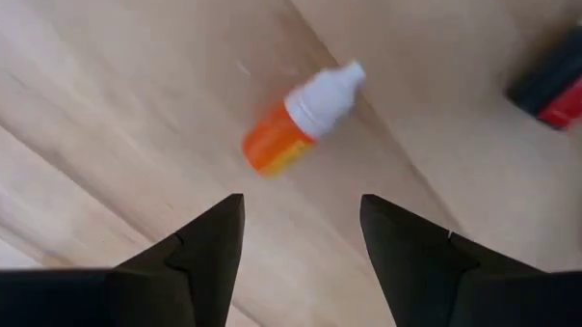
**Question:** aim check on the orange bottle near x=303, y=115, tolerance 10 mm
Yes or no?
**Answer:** no

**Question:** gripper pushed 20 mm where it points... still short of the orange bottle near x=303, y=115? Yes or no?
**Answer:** no

